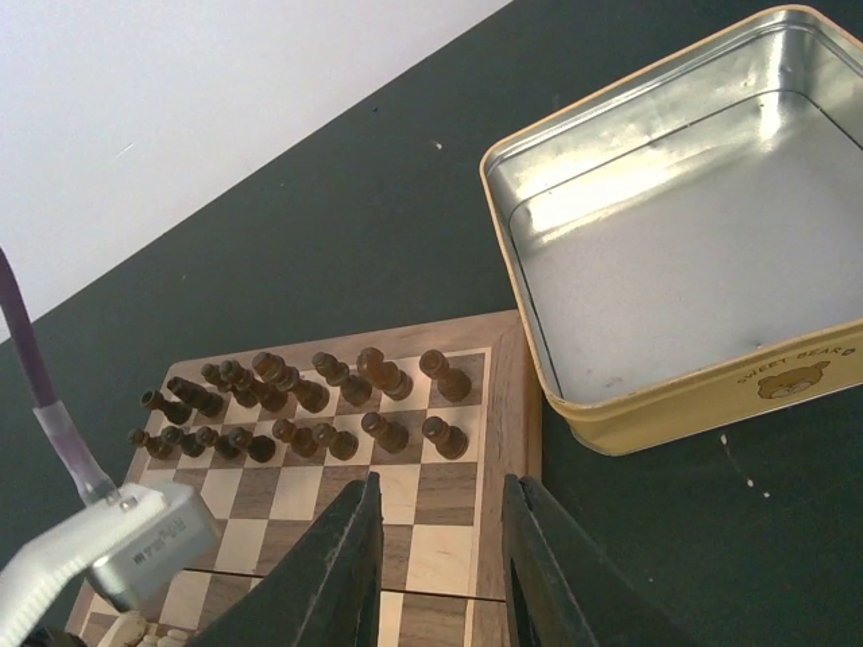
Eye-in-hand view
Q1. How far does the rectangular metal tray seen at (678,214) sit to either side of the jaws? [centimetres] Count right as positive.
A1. 13.8

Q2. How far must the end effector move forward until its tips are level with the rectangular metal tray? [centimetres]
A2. 22.9

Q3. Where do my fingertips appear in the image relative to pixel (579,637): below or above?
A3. above

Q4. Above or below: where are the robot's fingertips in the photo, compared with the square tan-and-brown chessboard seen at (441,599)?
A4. above

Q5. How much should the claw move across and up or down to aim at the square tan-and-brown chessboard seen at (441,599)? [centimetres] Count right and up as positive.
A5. (0.2, -13.4)

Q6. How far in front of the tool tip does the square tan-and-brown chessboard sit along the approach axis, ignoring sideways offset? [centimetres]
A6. 8.1

